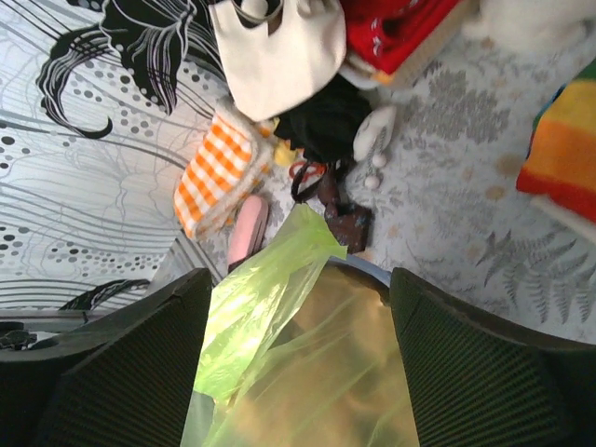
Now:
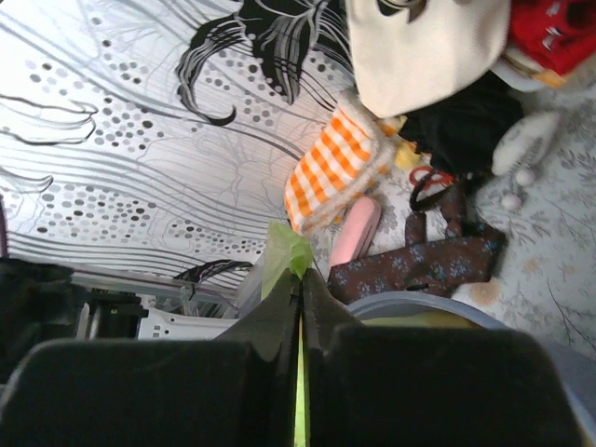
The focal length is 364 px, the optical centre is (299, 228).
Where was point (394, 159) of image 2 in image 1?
[273, 158]
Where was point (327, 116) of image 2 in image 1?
[207, 124]
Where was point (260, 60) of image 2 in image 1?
[131, 71]
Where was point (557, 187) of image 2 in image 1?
[403, 165]
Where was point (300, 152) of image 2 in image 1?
[184, 160]
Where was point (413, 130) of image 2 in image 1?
[286, 129]
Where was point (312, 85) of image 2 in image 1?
[188, 94]
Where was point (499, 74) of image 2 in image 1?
[346, 76]
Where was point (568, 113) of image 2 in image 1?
[402, 106]
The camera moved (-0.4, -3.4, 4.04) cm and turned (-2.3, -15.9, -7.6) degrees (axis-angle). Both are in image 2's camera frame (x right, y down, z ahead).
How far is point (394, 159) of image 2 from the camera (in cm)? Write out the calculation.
Match in image 1: (273, 158)
Lens distortion: small
With the camera's turn undone = (273, 158) rotated by (2.3, 15.9, 7.6) degrees = (386, 145)
Parallax in y = 145 − 159 = -14 px
Pixels from centre = 145 − 228 = -83 px
Depth = (focal length × move down − pixels from centre × move ahead) / parallax = (364 × (-3.4) − (-83) × 4.04) / (-14) = (-1237.6 − (-335.32)) / (-14) = -902.28 / (-14) = 64.4 cm
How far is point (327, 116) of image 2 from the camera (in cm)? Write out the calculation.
Match in image 1: (207, 124)
Lens distortion: small
With the camera's turn undone = (207, 124) rotated by (2.3, 15.9, 7.6) degrees = (324, 106)
Parallax in y = 106 − 116 = -10 px
Pixels from centre = 106 − 228 = -122 px
Depth = (focal length × move down − pixels from centre × move ahead) / parallax = (364 × (-3.4) − (-122) × 4.04) / (-10) = (-1237.6 − (-492.88)) / (-10) = -744.72 / (-10) = 74.5 cm
